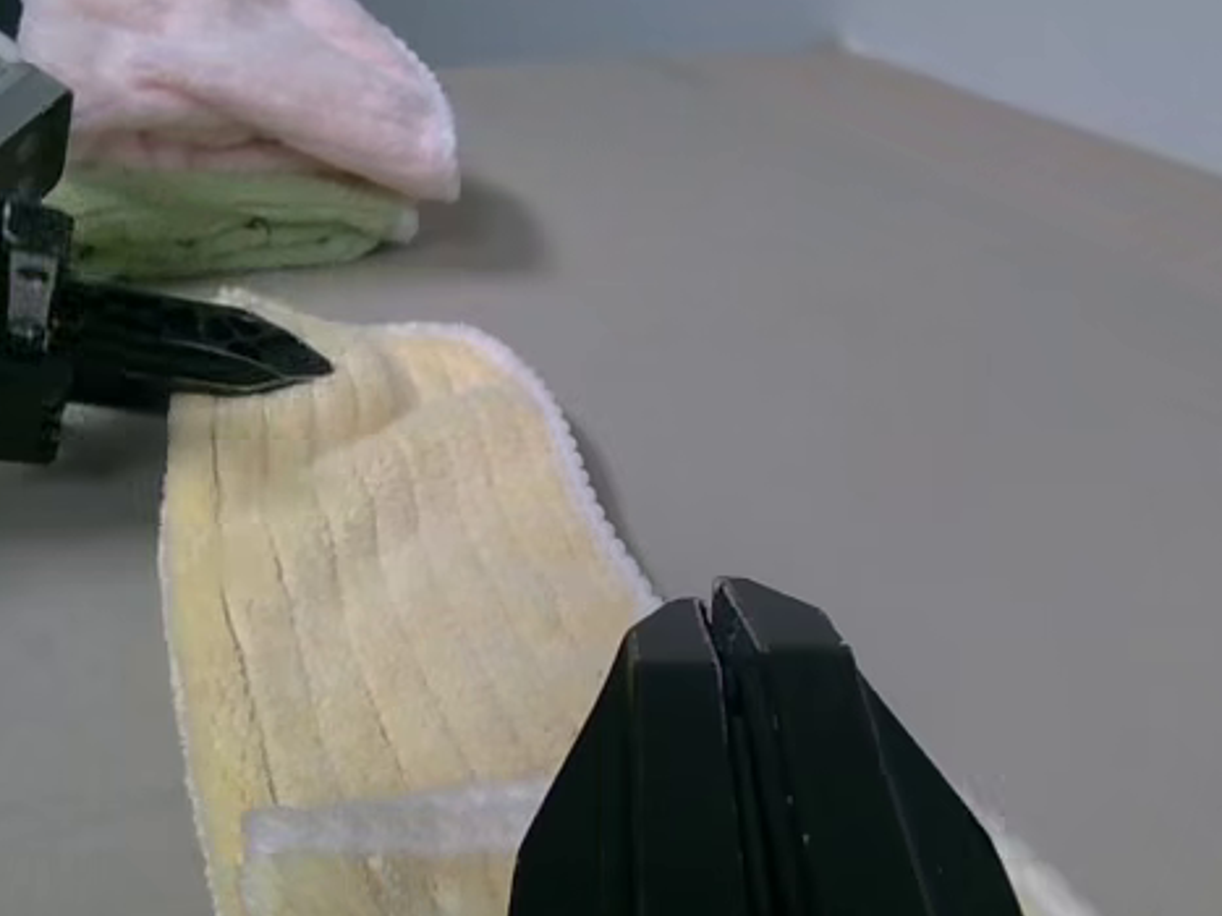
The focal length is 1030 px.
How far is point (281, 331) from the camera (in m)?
0.299
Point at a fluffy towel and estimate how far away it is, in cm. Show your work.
Pixel: (205, 56)
Edges: (20, 35), (436, 82)
Size in pixels = √((436 - 20)² + (82 - 35)²) = 419 px
Actual size ≈ 16.2 cm
Depth = focal length · actual size / size in pixels = 1030 · 16.2 / 419 = 39.8 cm
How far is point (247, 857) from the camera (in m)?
0.185
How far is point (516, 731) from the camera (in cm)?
21.6
